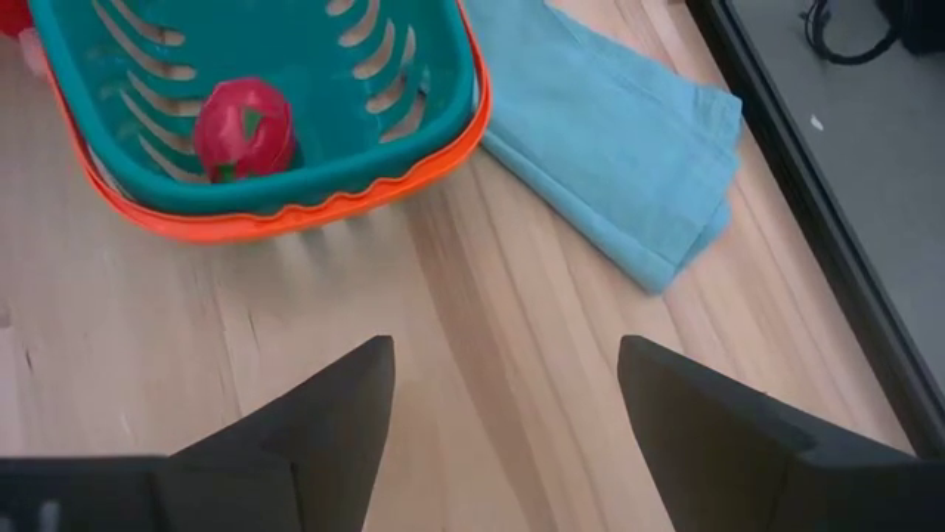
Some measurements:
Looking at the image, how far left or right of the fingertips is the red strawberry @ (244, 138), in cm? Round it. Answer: left by 12
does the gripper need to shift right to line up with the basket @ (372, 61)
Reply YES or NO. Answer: NO
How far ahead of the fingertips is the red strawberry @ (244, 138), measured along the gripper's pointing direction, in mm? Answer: 144
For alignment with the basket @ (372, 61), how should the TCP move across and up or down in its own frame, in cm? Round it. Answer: left by 7, then up by 7
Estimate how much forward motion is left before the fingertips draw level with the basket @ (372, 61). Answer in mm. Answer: 238
